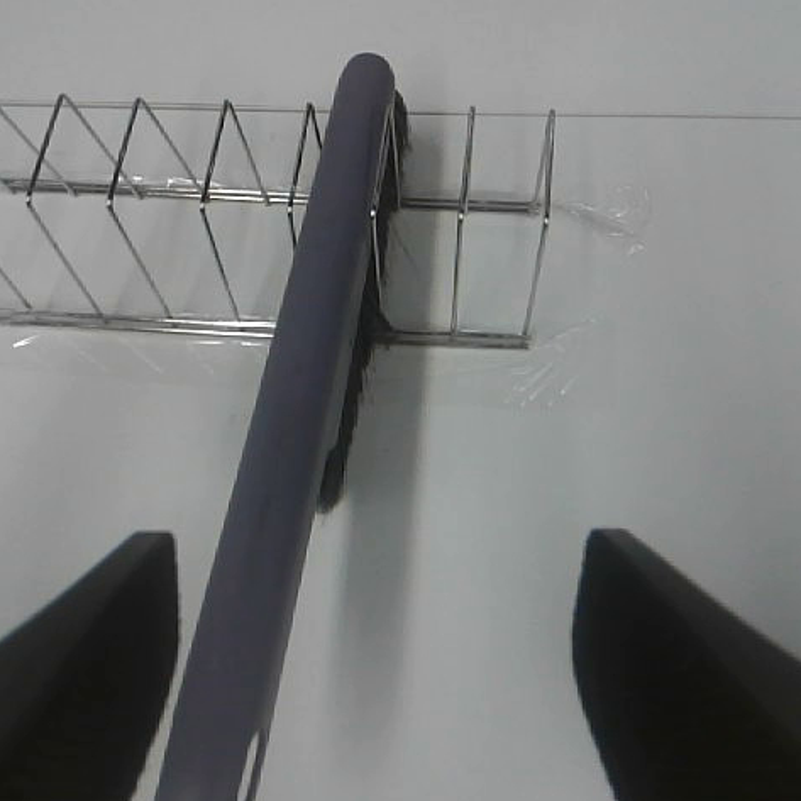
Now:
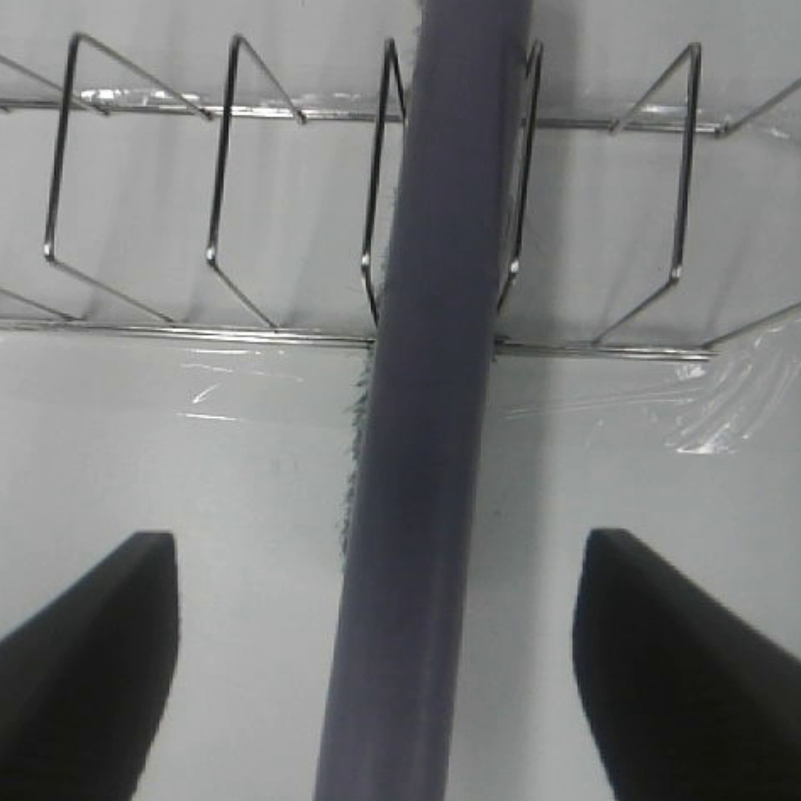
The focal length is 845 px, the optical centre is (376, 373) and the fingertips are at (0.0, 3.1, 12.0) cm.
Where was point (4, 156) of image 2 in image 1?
[69, 221]
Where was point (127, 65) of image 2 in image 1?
[165, 137]
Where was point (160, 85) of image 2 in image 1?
[181, 162]
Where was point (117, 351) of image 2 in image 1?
[135, 341]
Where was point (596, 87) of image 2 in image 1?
[453, 184]
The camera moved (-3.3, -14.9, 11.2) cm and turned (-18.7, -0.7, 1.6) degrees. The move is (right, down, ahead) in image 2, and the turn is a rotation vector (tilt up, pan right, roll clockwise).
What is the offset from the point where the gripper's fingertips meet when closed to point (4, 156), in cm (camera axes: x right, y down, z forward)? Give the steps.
Match in image 1: (69, 221)
Lens distortion: small
With the camera's turn undone = (69, 221) rotated by (18.7, 0.7, -1.6) degrees = (35, -82)
Disparity in y = -82 − 156 = -238 px
Pixels from centre = -82 − 373 = -455 px
Depth = (focal length × move down − pixels from centre × move ahead) ÷ disparity = (845 × (-14.9) − (-455) × 11.2) ÷ (-238) = (-12590.5 − (-5096)) ÷ (-238) = -7494.5 ÷ (-238) = 31.5 cm
Right of the camera ≈ -13.7 cm
Down from the camera ≈ -8.0 cm
From the fingertips = (right, down, depth) − fingertips = (-13.7, -8.0, 31.5) − (0.0, 3.1, 12.0) = (-13.7, -11.1, 19.5) cm
Between the fingers? no
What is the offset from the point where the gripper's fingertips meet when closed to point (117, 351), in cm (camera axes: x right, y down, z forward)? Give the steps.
Match in image 1: (135, 341)
Lens distortion: small
With the camera's turn undone = (135, 341) rotated by (18.7, 0.7, -1.6) degrees = (125, 59)
Disparity in y = 59 − 351 = -292 px
Pixels from centre = 59 − 373 = -314 px
Depth = (focal length × move down − pixels from centre × move ahead) ÷ disparity = (845 × (-14.9) − (-314) × 11.2) ÷ (-292) = (-12590.5 − (-3516.8)) ÷ (-292) = -9073.7 ÷ (-292) = 31.1 cm
Right of the camera = (x − centre x) × depth ÷ focal length = (117 − 376) × 31.1 ÷ 845 = -9.5 cm
Down from the camera = (y − centre y) × depth ÷ focal length = (351 − 373) × 31.1 ÷ 845 = -0.8 cm
From the fingertips = (right, down, depth) − fingertips = (-9.5, -0.8, 31.1) − (0.0, 3.1, 12.0) = (-9.5, -3.9, 19.1) cm
Between the fingers? no
